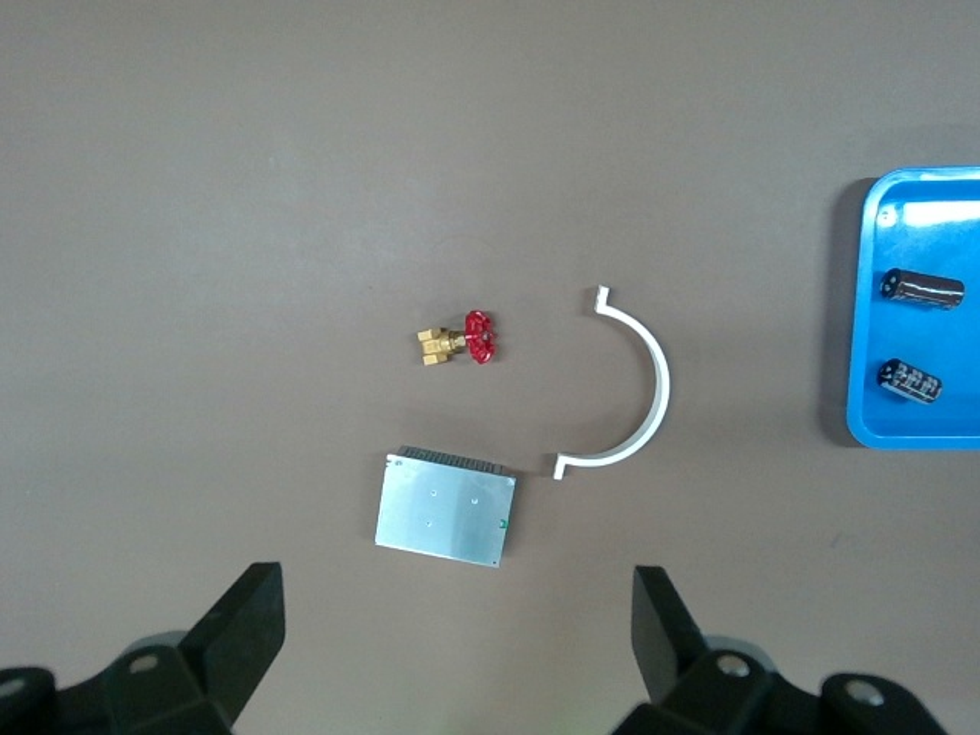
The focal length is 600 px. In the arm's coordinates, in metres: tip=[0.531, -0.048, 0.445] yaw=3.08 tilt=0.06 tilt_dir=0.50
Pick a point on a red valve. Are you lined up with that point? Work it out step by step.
Red valve: at (460, 342)
Going straight down, the gripper lands at: (507, 381)
Error right in the picture ≈ -0.045 m
Error up in the picture ≈ 0.043 m
Picture right, in the arm's axes = (cos(yaw), sin(yaw)) = (cos(3.08), sin(3.08)) = (-0.998, 0.062)
Picture up, in the arm's axes = (-sin(yaw), cos(yaw)) = (-0.062, -0.998)
Move = error right · picture right + error up · picture up = -0.045 · (-0.998, 0.062) + 0.043 · (-0.062, -0.998) = (0.042, -0.046) m
New position = tip + move = (0.531, -0.048) + (0.042, -0.046) = (0.573, -0.094) m
Distance to move = √(0.042² + (-0.046)²) = 0.062 m
Lined up (within 0.02 m)? 0.062 ≥ 0.02, so no
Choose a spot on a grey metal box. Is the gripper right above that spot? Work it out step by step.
Grey metal box: at (444, 507)
Going straight down, the gripper lands at: (507, 381)
Error right in the picture ≈ -0.065 m
Error up in the picture ≈ -0.123 m
Picture right, in the arm's axes = (cos(yaw), sin(yaw)) = (cos(3.08), sin(3.08)) = (-0.998, 0.062)
Picture up, in the arm's axes = (-sin(yaw), cos(yaw)) = (-0.062, -0.998)
Move = error right · picture right + error up · picture up = -0.065 · (-0.998, 0.062) + (-0.123) · (-0.062, -0.998) = (0.072, 0.119) m
New position = tip + move = (0.531, -0.048) + (0.072, 0.119) = (0.603, 0.071) m
Distance to move = √(0.072² + 0.119²) = 0.139 m
Lined up (within 0.02 m)? 0.139 ≥ 0.02, so no
